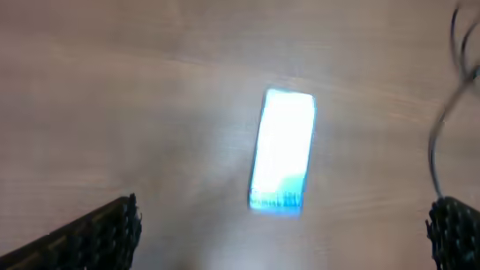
(1) What is the longest measurement of the phone at [289, 106]? Use a full sentence.
Solution: In real life, the phone at [289, 106] is about 172 millimetres long.
(2) Before I do anything, I need to know how wide the phone at [289, 106] is. Use a full sentence.
Solution: To fit around the phone at [289, 106], the fingers should spread 76 millimetres.
